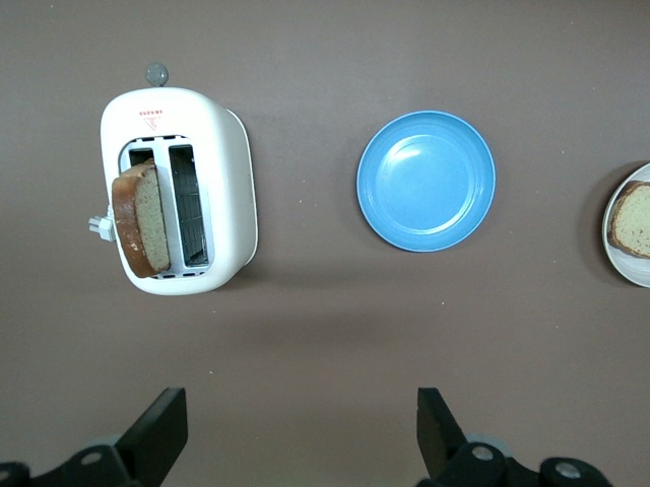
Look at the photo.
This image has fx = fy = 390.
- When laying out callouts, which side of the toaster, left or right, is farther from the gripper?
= left
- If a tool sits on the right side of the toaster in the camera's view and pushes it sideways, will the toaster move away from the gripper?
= yes
